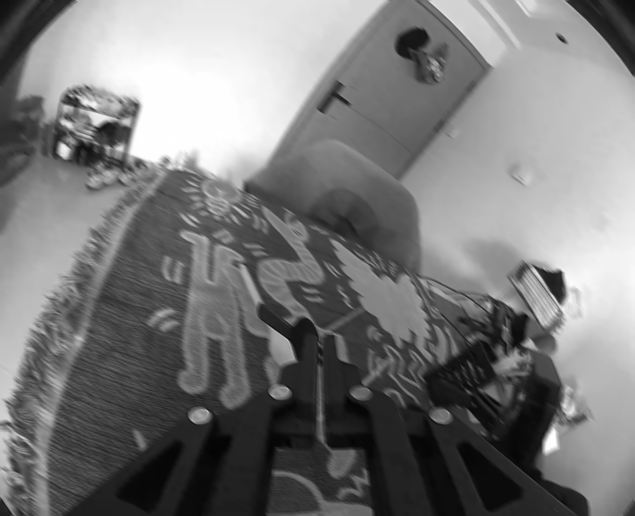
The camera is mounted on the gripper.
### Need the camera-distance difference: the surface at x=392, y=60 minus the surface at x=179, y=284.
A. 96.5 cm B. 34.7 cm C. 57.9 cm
A. 96.5 cm

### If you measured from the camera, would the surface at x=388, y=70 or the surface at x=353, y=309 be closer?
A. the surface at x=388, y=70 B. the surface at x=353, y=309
B. the surface at x=353, y=309

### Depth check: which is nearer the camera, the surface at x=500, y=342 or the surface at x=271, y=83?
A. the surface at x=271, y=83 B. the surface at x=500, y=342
B. the surface at x=500, y=342

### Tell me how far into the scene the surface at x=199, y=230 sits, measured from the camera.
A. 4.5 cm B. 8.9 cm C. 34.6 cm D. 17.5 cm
C. 34.6 cm

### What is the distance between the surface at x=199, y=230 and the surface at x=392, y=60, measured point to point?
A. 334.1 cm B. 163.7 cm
B. 163.7 cm

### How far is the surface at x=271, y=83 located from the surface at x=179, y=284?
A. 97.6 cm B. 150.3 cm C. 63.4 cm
B. 150.3 cm

